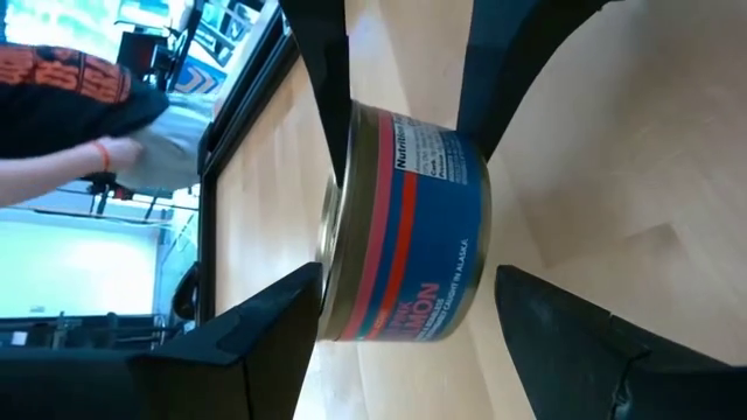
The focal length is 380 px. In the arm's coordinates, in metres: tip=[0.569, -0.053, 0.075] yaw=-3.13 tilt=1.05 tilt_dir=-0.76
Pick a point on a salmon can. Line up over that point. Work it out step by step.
Salmon can: pixel (405, 215)
Spot straight below the gripper: (411, 279)
Offset right in the picture ≈ 0.010 m
Offset up in the picture ≈ 0.015 m
Picture right, in the arm's axes = (cos(yaw), sin(yaw)) = (cos(-3.13), sin(-3.13)) = (-1.000, -0.012)
Picture up, in the arm's axes = (-sin(yaw), cos(yaw)) = (0.012, -1.000)
Move = offset right * picture right + offset up * picture up = 0.010 * (-1.000, -0.012) + 0.015 * (0.012, -1.000) = (-0.010, -0.015) m
Goal = tip + move = (0.569, -0.053) + (-0.010, -0.015) = (0.559, -0.068) m
Distance to move = sqrt((-0.010)^2 + (-0.015)^2) = 0.018 m
Lined up before moving (within 0.02 m)? 0.018 < 0.02, so yes
